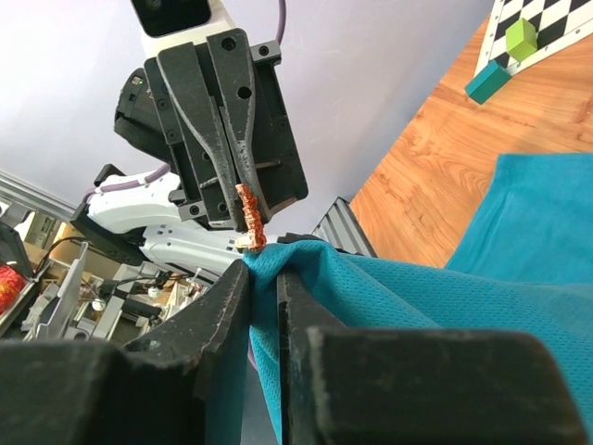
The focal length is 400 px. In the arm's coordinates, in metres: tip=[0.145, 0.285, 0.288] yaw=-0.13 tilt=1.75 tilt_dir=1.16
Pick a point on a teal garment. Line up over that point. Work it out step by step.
Teal garment: pixel (572, 231)
Where the gripper would land: right of the image
Error right in the image: about 0.063 m, after correcting for the viewing angle (in raw pixels, the point is left of the landing spot)
Error up in the image: about 0.174 m
Image right, in the arm's axes = (cos(yaw), sin(yaw)) = (cos(-0.13), sin(-0.13)) = (0.992, -0.130)
Image up, in the arm's axes = (-sin(yaw), cos(yaw)) = (0.130, 0.992)
Move = error right * image right + error up * image up = 0.063 * (0.992, -0.130) + 0.174 * (0.130, 0.992) = (0.085, 0.164) m
Target = tip + move = (0.145, 0.285) + (0.085, 0.164) = (0.230, 0.449) m
Length of the move = sqrt(0.085^2 + 0.164^2) = 0.185 m
Lined up before moving (within 0.02 m)? 0.185 >= 0.02, so no
